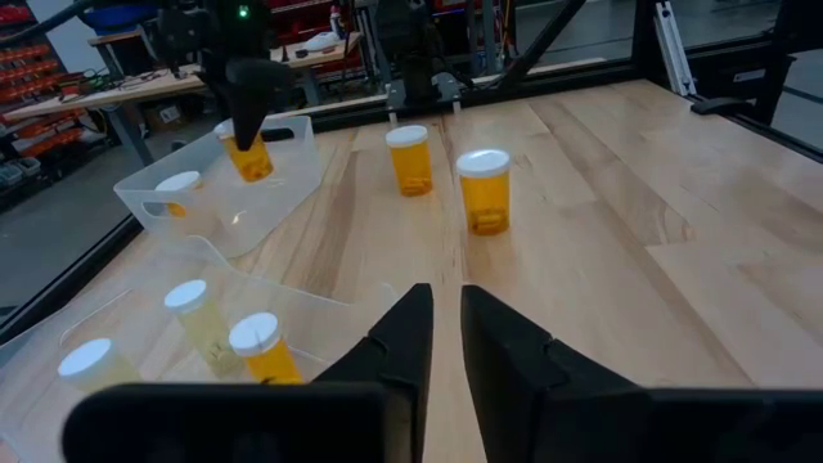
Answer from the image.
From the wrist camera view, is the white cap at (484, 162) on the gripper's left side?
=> No
